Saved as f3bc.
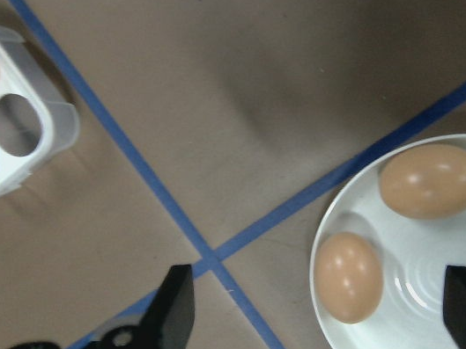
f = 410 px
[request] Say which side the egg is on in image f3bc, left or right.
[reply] right
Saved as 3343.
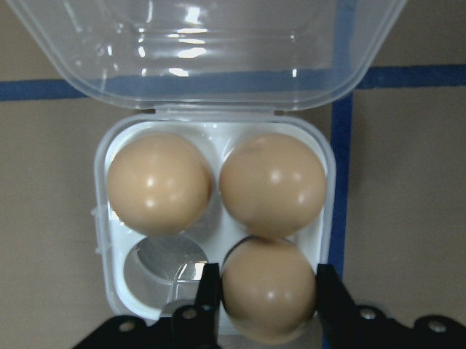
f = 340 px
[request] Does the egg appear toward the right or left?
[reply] left
